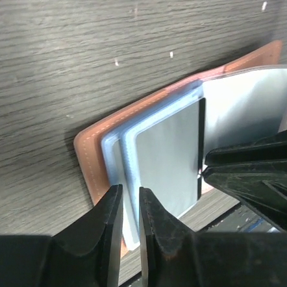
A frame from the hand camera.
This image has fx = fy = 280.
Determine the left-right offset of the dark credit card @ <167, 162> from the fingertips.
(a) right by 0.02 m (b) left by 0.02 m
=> a
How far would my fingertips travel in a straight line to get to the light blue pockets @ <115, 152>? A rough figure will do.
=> 0.02 m
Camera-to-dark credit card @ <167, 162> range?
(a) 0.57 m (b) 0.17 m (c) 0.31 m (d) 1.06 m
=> b
